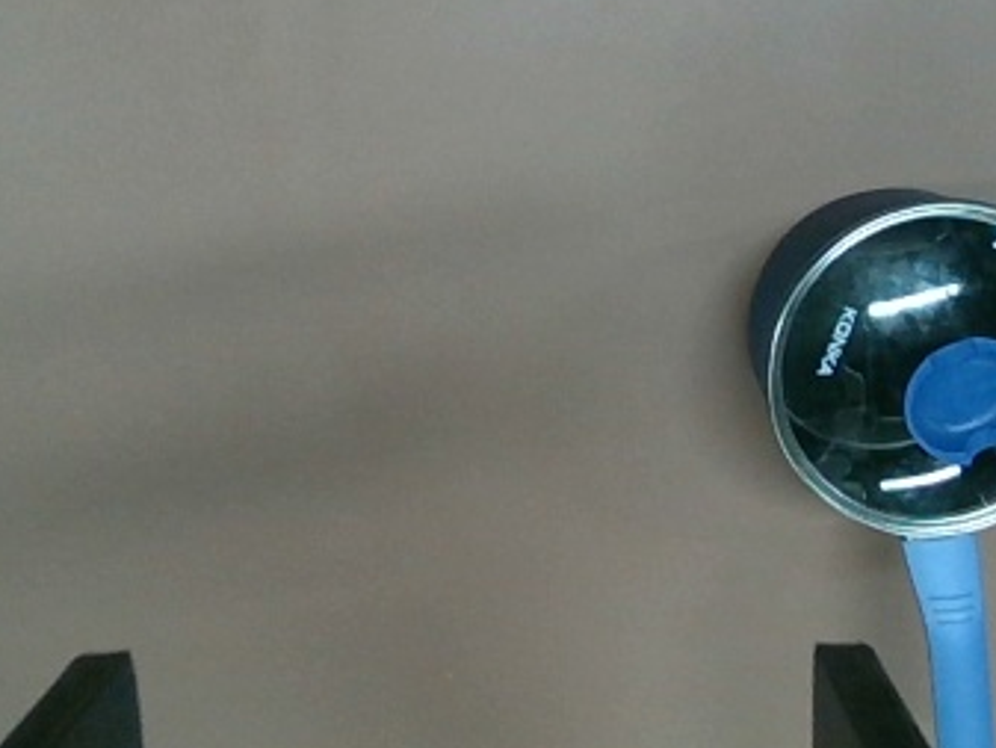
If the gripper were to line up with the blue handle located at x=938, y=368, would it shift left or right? Right
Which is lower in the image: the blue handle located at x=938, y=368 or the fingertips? The fingertips
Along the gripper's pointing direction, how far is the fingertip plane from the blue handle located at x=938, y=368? About 36.9 centimetres
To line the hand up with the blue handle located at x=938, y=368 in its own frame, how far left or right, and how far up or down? Right by 19.5 centimetres; down by 3.7 centimetres
